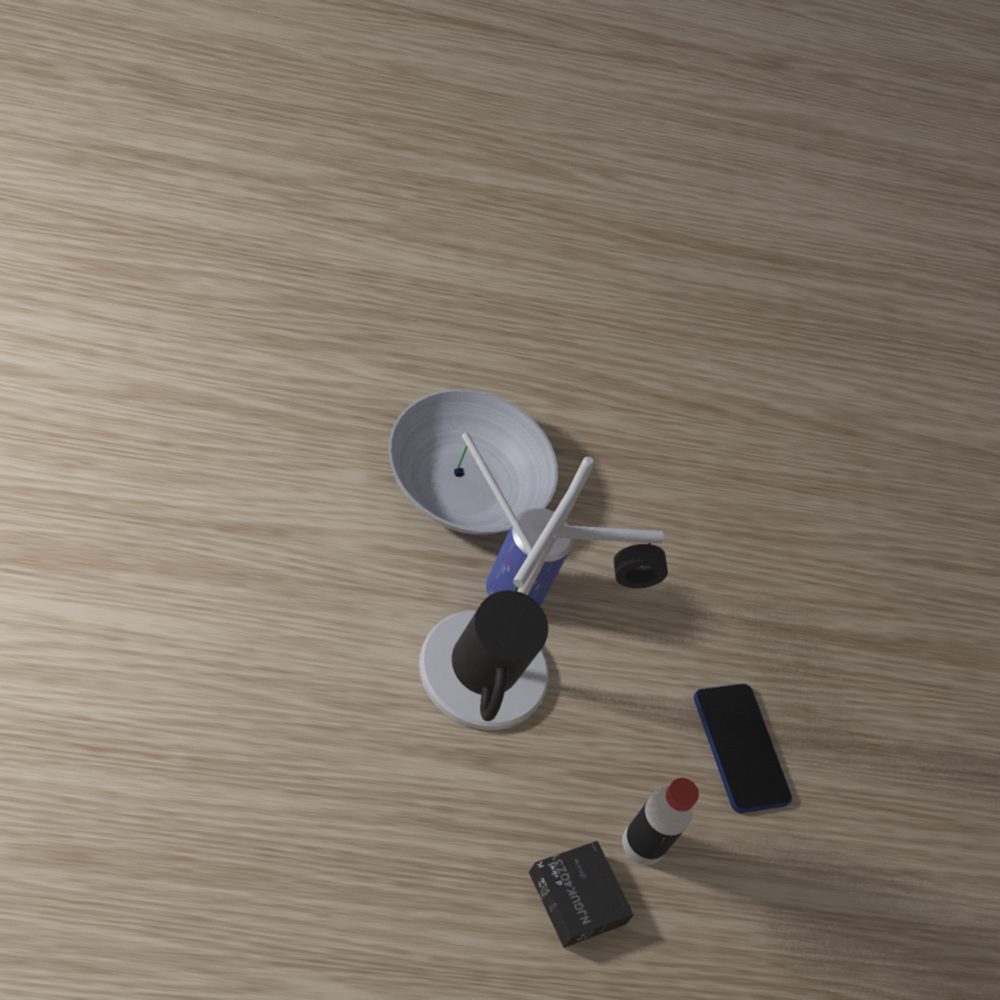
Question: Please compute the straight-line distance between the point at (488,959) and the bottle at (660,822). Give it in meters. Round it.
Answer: 0.2

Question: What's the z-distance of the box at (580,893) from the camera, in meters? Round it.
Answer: 1.7

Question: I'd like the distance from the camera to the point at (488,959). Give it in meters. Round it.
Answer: 1.7

